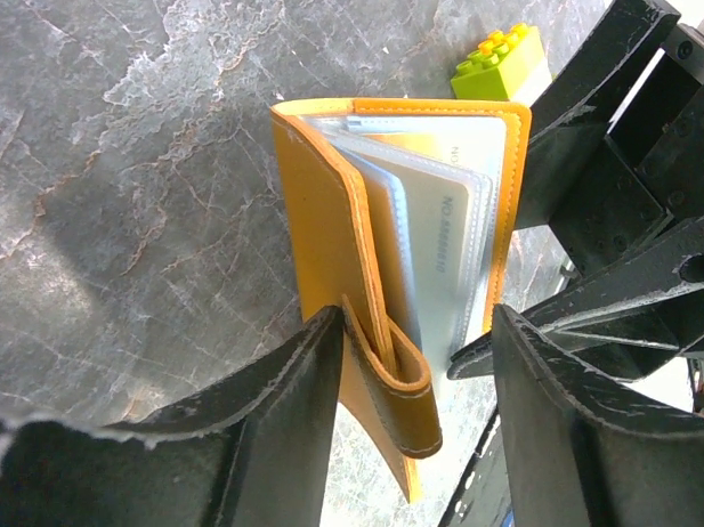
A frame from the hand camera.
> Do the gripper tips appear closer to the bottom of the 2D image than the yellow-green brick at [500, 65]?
Yes.
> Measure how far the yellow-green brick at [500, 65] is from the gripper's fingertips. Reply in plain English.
That's about 0.170m.
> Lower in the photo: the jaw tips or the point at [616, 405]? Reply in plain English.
The point at [616, 405] is lower in the photo.
